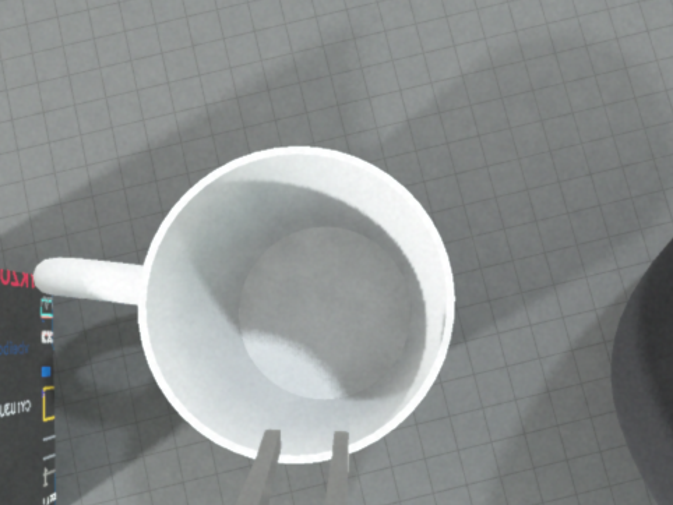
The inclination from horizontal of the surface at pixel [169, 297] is 88°.
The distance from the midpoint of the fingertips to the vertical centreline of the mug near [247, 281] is 2.8 cm.
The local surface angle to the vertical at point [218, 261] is 5°.
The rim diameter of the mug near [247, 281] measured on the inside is 7.0 cm.
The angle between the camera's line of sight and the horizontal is 82°.
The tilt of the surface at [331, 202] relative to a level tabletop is 85°.
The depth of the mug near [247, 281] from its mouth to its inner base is 7.5 cm.
